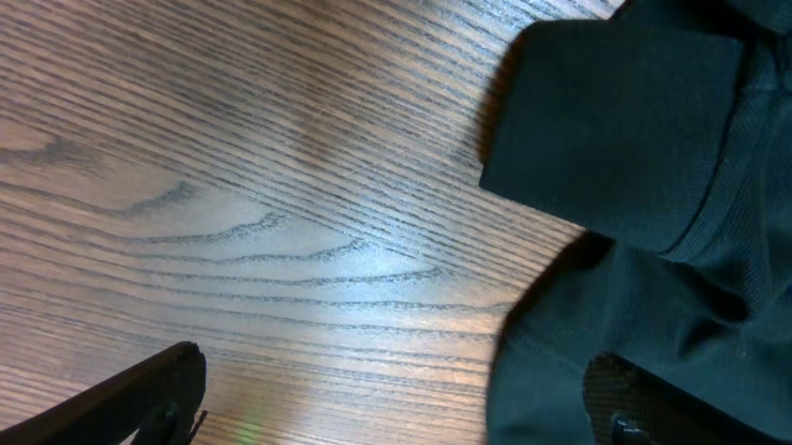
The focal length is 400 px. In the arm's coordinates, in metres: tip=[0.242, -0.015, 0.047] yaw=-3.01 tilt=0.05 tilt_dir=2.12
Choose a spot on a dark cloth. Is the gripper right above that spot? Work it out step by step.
Dark cloth: at (641, 148)
Spot straight below the gripper: (393, 240)
Error right in the picture ≈ 0.070 m
Error up in the picture ≈ 0.041 m
Picture right, in the arm's axes = (cos(yaw), sin(yaw)) = (cos(-3.01), sin(-3.01)) = (-0.991, -0.131)
Picture up, in the arm's axes = (-sin(yaw), cos(yaw)) = (0.131, -0.991)
Move = error right * picture right + error up * picture up = 0.070 * (-0.991, -0.131) + 0.041 * (0.131, -0.991) = (-0.064, -0.050) m
New position = tip + move = (0.242, -0.015) + (-0.064, -0.050) = (0.178, -0.065) m
Length of the move = sqrt((-0.064)^2 + (-0.050)^2) = 0.081 m
Lined up (within 0.02 m)? 0.081 >= 0.02, so no
